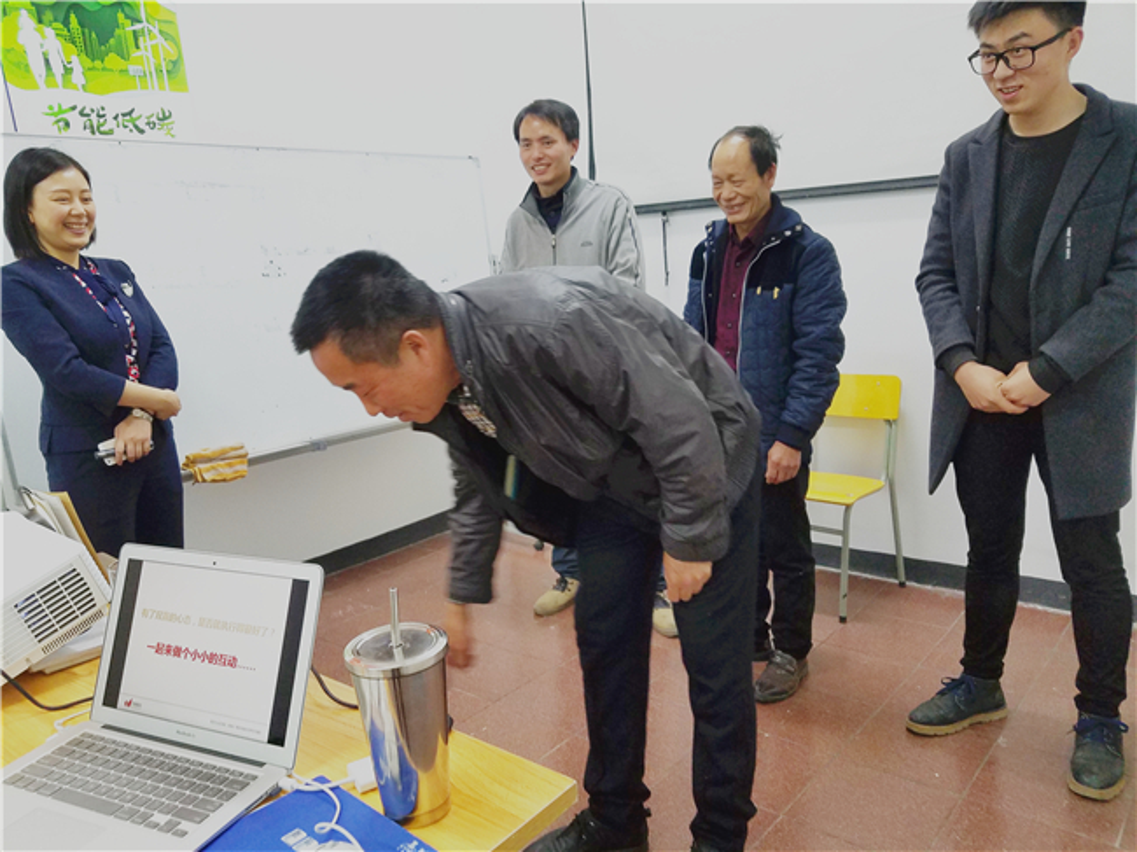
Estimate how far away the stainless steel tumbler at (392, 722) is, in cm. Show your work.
Edges: (394, 588), (405, 826)
True size ≈ 23.0 cm
Size in pixels = sqrt((405 - 394)^2 + (826 - 588)^2) = 238 px
Focal length ≈ 850 px
Distance from the camera = focal length * true size / size in pixels = 850 * 23.0 / 238 = 82.1 cm
